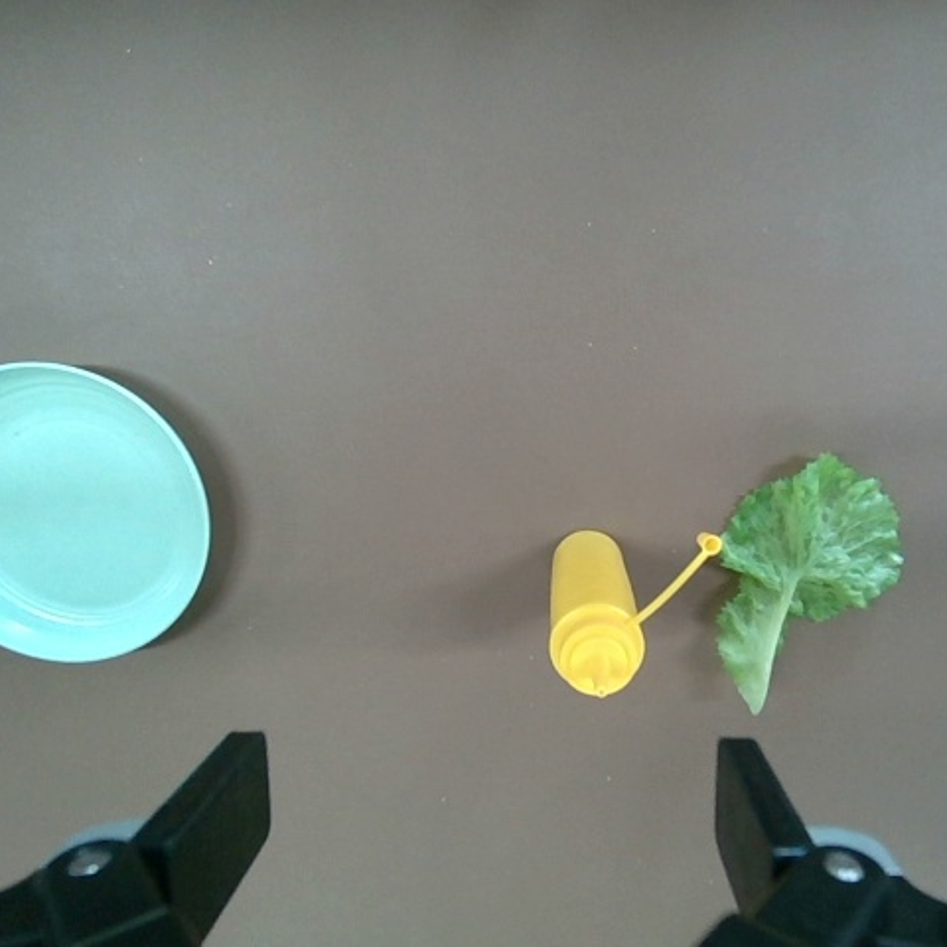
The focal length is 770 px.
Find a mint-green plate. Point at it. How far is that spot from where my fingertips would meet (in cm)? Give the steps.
Where the fingertips would meet: at (499, 754), depth ≈ 16.4 cm
Mint-green plate: at (60, 498), depth ≈ 50.3 cm
Forward = object depth − fingertip depth = 50.3 − 16.4 = 33.9 cm
Right of the fingertips ≈ -31.4 cm
Down from the fingertips ≈ -4.5 cm
Distance = √(forward² + right² + down²) = √(33.9² + (-31.4)² + (-4.5)²) = 46.4 cm
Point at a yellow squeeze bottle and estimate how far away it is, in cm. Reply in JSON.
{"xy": [594, 642], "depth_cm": 36.9}
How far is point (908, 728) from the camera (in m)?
0.546
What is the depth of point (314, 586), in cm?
52.3
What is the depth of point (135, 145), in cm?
46.3
